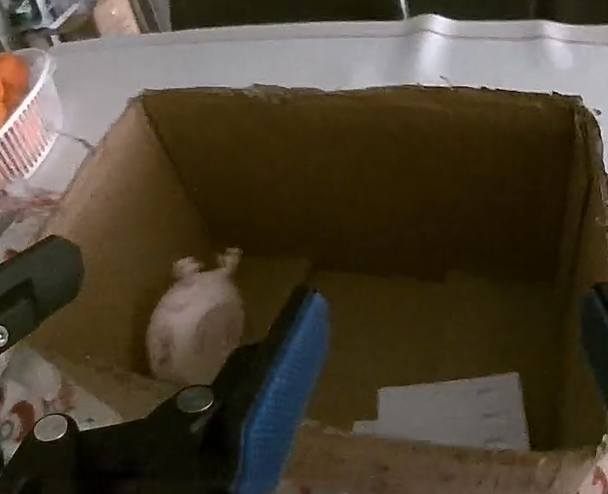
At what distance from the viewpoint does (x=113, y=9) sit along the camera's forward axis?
1.612 metres

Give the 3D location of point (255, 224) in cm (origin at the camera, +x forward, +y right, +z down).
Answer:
(32.7, -3.0, -1.3)

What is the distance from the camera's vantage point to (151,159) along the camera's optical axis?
0.942ft

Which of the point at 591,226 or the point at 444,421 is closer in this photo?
the point at 591,226

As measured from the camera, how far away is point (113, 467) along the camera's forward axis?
0.261 ft

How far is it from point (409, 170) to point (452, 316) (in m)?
0.100

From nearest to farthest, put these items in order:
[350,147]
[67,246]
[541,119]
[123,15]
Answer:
[67,246], [541,119], [350,147], [123,15]

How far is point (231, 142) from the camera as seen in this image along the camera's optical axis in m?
0.273

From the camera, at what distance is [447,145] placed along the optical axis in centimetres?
22.3

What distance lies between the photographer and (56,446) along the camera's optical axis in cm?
8.0

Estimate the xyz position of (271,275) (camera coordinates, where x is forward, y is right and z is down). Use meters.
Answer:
(0.348, -0.022, 0.019)

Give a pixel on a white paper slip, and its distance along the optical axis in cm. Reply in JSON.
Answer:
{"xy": [448, 404], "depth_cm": 25.9}

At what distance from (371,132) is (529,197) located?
81 millimetres

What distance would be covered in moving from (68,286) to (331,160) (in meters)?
0.154

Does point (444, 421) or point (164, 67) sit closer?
point (444, 421)

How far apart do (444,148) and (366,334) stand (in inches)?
5.15

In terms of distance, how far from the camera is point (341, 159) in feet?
0.834

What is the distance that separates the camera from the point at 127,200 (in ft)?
0.893
